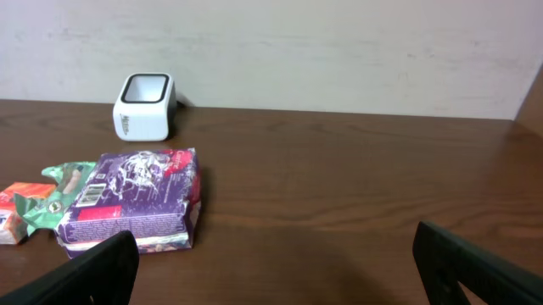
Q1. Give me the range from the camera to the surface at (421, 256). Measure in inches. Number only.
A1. 3.6

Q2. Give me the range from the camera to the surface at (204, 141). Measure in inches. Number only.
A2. 19.0

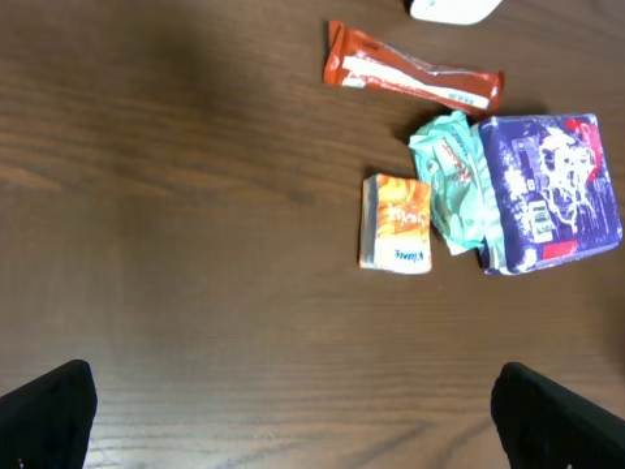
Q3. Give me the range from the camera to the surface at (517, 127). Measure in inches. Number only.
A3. 14.0

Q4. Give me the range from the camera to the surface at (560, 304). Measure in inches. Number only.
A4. 16.5

